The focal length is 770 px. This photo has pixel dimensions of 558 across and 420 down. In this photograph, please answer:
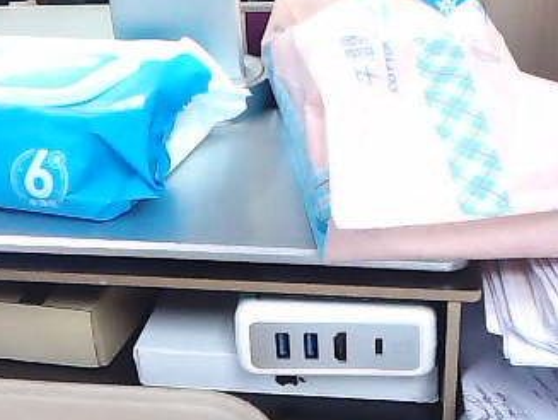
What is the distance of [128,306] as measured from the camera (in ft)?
1.194

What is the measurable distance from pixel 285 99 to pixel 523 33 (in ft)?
0.581

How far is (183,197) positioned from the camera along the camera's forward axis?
13.22 inches

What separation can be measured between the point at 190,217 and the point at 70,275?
0.052 meters

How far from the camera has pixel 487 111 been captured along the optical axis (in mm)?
274

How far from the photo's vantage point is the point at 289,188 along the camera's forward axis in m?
0.341

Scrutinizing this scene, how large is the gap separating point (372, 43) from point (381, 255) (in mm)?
82

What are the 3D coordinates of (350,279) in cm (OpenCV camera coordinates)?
(2.7, 2.6, 28.9)

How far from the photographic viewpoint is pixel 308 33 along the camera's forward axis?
321 millimetres

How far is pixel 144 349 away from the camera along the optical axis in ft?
1.106

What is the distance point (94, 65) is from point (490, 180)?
19.4 cm

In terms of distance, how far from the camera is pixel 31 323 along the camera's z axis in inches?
13.72

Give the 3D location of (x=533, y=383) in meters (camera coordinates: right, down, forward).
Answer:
(0.096, 0.065, 0.297)

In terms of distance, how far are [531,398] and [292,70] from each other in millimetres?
160

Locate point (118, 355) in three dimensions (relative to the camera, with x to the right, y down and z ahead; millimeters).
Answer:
(-73, 67, 359)

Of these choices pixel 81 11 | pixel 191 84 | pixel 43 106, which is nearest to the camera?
pixel 43 106

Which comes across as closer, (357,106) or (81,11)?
(357,106)

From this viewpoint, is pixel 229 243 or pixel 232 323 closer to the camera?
pixel 229 243

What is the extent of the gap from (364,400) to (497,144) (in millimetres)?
122

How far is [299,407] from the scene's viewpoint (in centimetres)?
32.6

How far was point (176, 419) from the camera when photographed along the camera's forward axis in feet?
1.054

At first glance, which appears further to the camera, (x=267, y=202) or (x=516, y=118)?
(x=267, y=202)

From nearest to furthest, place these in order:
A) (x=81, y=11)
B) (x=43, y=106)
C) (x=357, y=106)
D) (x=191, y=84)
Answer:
1. (x=357, y=106)
2. (x=43, y=106)
3. (x=191, y=84)
4. (x=81, y=11)
